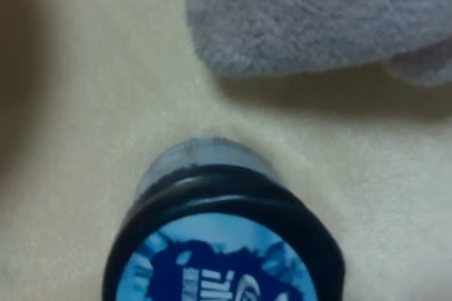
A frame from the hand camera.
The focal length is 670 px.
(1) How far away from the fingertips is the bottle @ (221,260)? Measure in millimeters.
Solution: 6 mm
